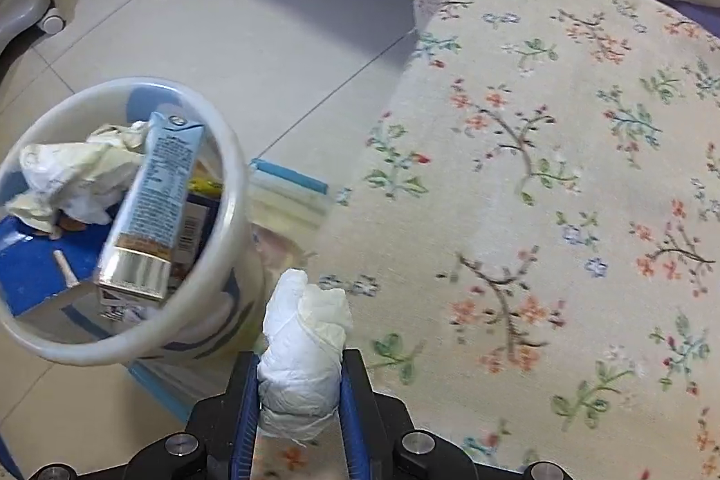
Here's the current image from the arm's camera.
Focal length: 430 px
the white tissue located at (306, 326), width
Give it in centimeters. 2.0
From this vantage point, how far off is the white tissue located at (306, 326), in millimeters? 114
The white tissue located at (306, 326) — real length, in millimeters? 44
